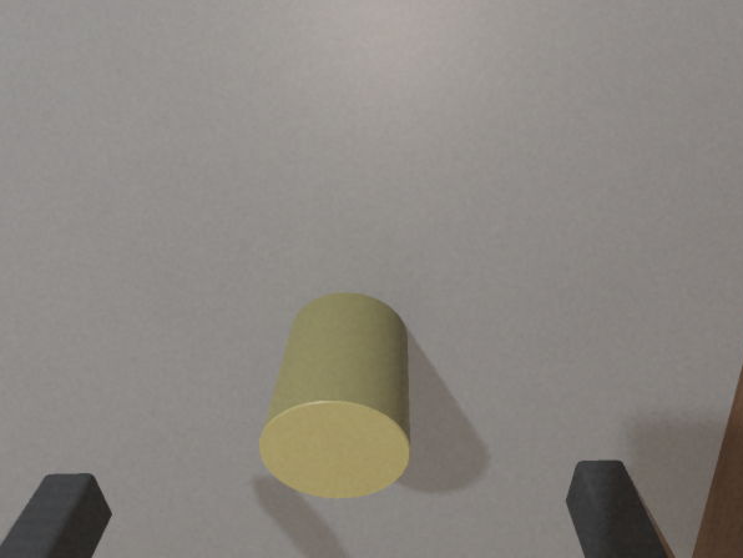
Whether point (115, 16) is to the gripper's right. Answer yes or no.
no
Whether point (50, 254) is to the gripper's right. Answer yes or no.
no
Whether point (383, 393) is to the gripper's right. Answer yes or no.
yes
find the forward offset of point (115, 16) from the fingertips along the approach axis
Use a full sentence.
The along-axis distance from the fingertips to point (115, 16) works out to 1.6 inches.
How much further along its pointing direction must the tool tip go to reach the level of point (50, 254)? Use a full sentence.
The remaining forward travel before the fingers are even with point (50, 254) is 1.7 inches.
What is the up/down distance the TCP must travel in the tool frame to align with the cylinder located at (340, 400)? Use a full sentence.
From the hand camera's perspective, the cylinder located at (340, 400) is offset from the gripper centerline by 1.0 inches up.
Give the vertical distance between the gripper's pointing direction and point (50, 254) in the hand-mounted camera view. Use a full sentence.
In the wrist view, the vertical jog that puts the tool tip in line with point (50, 254) is 1.5 inches up.
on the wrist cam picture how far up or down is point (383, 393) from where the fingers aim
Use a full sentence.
Viewed through the wrist-mounted camera, point (383, 393) is displaced vertically from the gripper's boresight by 0.9 inches up.
